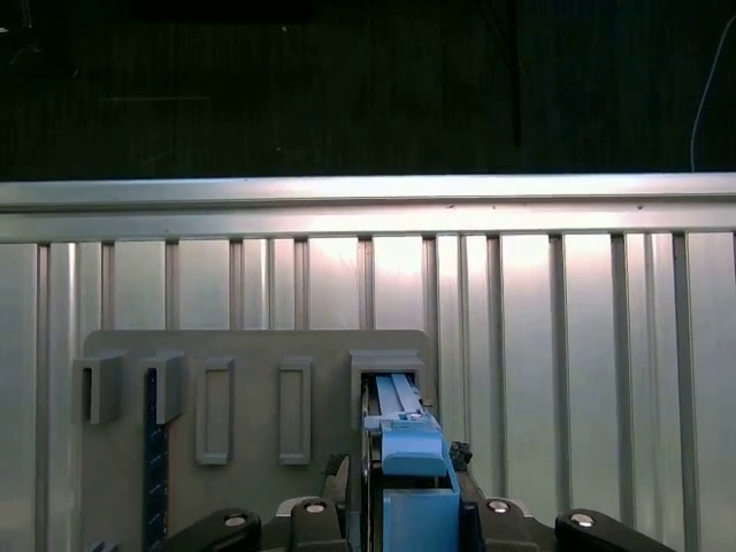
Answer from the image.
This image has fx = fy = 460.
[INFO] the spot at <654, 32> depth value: 114.9 centimetres
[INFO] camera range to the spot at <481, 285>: 28.4 centimetres
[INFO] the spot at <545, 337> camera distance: 28.4 centimetres
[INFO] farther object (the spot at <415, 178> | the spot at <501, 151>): the spot at <501, 151>
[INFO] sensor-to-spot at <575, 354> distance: 28.4 centimetres
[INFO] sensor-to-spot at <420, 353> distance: 27.3 centimetres
